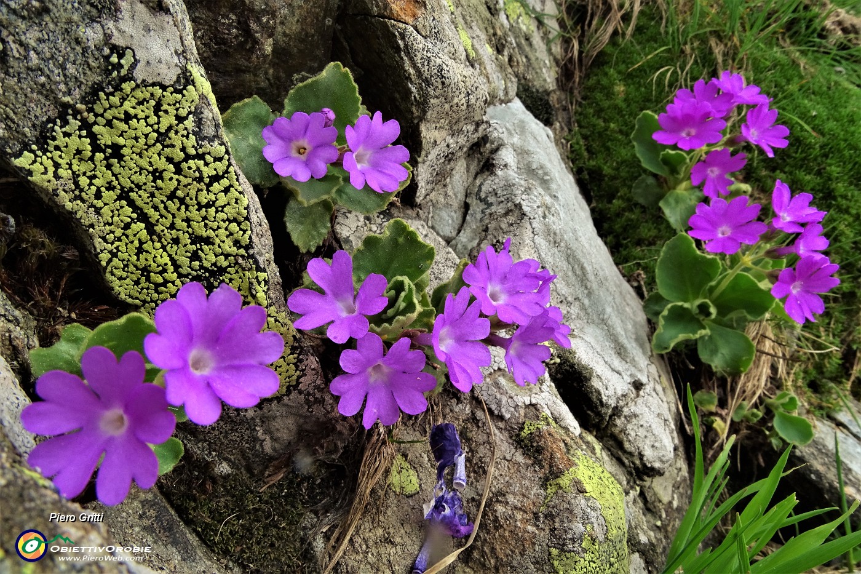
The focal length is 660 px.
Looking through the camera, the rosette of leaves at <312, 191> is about 7 inches away.
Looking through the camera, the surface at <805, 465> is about 10 inches away.
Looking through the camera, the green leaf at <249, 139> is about 7 inches away.
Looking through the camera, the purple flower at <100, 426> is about 4 inches away.
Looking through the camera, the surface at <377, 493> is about 7 inches away.
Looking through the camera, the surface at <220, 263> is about 6 inches away.
